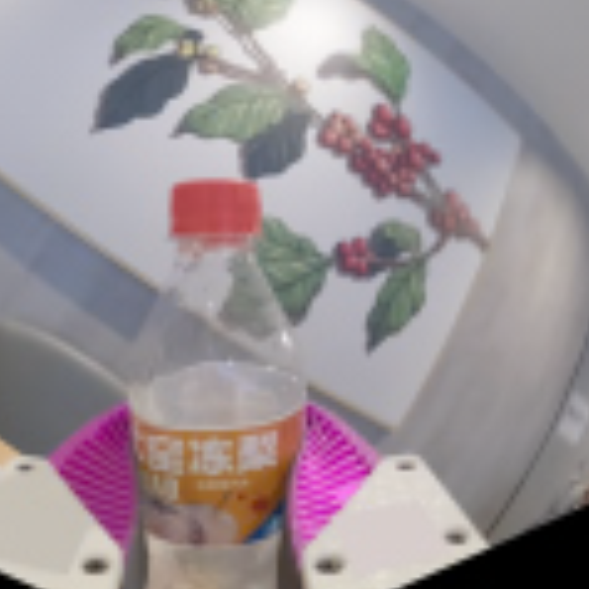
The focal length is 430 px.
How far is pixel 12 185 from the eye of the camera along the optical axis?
975 millimetres

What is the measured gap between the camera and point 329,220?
1259 millimetres

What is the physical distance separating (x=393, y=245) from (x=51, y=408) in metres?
1.066

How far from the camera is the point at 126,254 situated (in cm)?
108.1

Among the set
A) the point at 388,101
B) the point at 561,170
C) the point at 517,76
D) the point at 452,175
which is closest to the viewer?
the point at 388,101

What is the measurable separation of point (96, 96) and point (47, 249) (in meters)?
0.460

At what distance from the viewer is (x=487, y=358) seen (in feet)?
5.019

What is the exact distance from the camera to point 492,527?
5.450ft

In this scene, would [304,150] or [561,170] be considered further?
[561,170]

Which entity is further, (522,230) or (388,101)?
(522,230)

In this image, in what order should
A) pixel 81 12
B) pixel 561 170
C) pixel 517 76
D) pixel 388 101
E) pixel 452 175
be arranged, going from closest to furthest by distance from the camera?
pixel 81 12 → pixel 388 101 → pixel 452 175 → pixel 517 76 → pixel 561 170

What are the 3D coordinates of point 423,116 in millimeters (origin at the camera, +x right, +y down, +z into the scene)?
(469, -593, 1371)

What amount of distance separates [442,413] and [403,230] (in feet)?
2.213

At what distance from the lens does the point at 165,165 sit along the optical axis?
3.618 feet

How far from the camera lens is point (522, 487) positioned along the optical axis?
1.693 meters

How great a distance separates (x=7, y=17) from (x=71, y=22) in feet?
0.764

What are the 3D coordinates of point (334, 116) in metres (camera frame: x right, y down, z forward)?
(0.137, -0.541, 1.258)

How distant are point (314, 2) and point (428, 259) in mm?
949

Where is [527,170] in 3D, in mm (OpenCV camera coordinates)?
(1011, -471, 1591)

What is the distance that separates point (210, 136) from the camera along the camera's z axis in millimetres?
1138

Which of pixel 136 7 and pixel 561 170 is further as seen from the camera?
pixel 561 170

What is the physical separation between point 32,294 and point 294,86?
98.7 cm

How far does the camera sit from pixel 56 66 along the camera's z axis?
0.985 m
